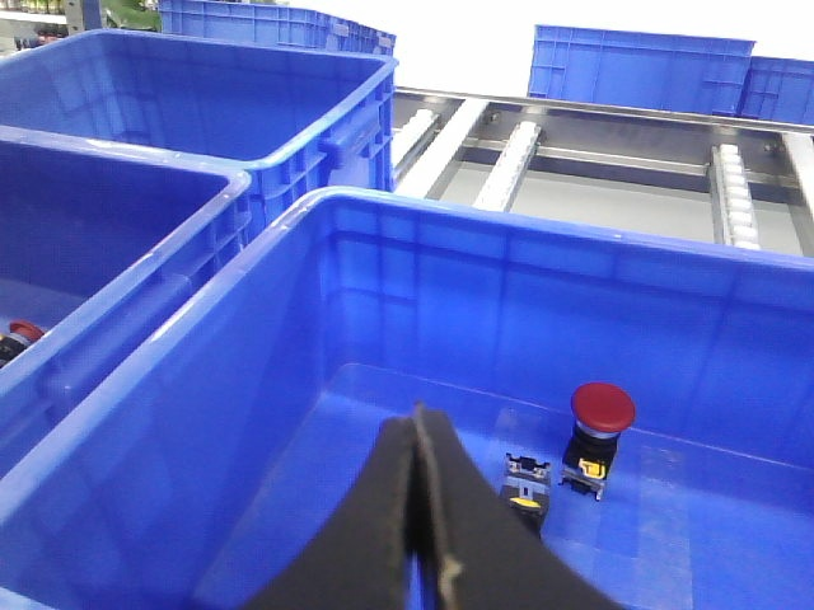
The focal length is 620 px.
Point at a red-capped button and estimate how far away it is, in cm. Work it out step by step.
Position in the image: (603, 406)
Edge pixels: (572, 407), (634, 407)
Apparent size = 634 - 572 = 62 px
True size ≈ 3.6 cm
Depth = focal length * true size / apparent size = 620 * 3.6 / 62 = 36.0 cm
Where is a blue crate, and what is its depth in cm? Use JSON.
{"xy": [598, 66], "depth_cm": 109.2}
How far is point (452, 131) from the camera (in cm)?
85.8
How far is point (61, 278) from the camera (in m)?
0.565
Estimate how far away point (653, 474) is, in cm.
41.8
